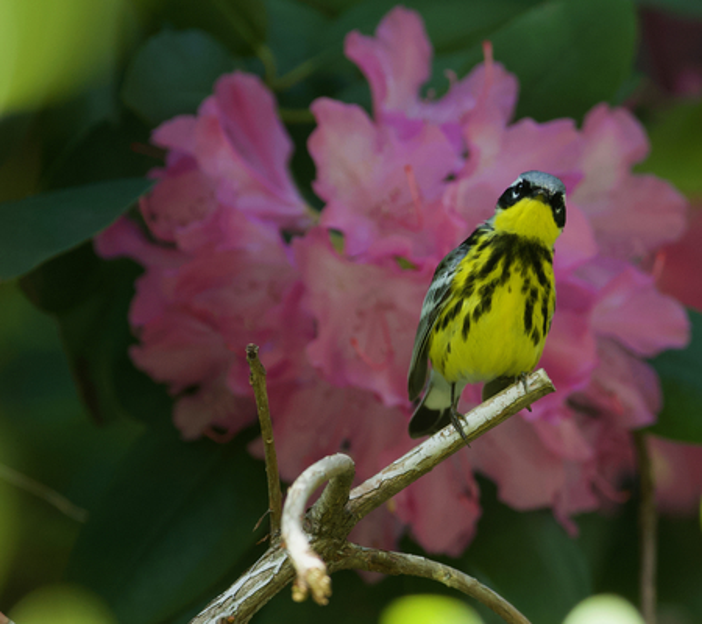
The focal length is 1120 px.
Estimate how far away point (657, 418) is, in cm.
47.0
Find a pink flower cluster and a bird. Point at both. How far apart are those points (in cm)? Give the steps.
Pink flower cluster: pixel (382, 280), depth ≈ 40.9 cm
Bird: pixel (489, 303), depth ≈ 38.2 cm
Gap in the image plane ≈ 3.6 cm
Depth gap = 40.9 - 38.2 = 2.7 cm
Straight-line distance = √(gap in the image plane² + depth gap²) = √(3.6² + 2.7²) = 4.5 cm
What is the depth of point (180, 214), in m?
0.464
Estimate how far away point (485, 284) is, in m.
0.380
